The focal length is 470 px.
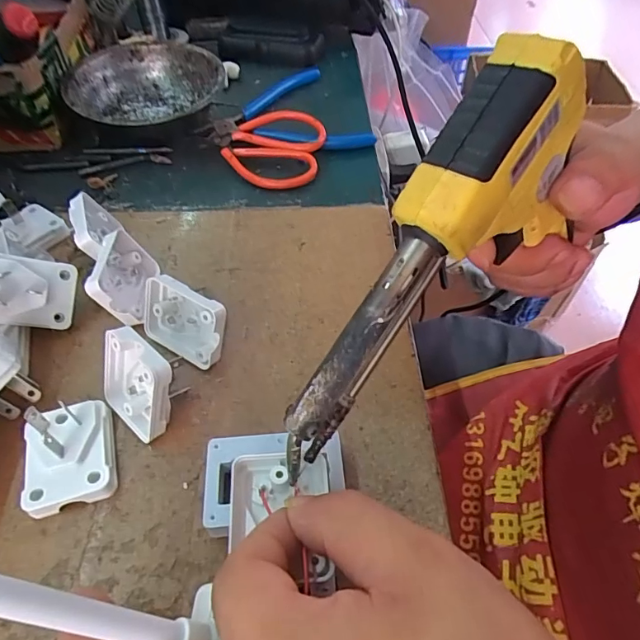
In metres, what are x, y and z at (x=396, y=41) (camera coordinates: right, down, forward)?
(0.087, -0.317, 0.538)

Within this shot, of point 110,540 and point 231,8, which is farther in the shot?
point 231,8

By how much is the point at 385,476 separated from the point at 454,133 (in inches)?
5.96

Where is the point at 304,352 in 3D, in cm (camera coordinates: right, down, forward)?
(-0.9, 1.8, 26.8)

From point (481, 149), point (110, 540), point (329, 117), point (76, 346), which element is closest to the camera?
point (481, 149)

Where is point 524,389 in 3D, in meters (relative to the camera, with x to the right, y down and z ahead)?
(0.157, 0.054, 0.364)

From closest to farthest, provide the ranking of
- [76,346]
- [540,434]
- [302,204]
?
[76,346] < [540,434] < [302,204]

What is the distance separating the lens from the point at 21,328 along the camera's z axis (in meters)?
0.26

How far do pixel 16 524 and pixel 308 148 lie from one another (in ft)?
1.01

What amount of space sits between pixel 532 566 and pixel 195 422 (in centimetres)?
20.0

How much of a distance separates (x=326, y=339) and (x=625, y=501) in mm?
169

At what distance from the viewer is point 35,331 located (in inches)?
10.44

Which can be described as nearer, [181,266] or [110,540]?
[110,540]

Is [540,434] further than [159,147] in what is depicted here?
No

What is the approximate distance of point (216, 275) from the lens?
305 mm

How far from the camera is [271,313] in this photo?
28.4 centimetres

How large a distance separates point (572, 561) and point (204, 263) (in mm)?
270

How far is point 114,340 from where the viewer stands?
8.63 inches

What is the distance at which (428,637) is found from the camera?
0.11 meters

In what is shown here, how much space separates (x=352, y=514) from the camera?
0.15 metres

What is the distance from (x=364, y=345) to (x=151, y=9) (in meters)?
0.49

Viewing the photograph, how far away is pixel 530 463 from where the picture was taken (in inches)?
11.68

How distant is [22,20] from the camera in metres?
0.31
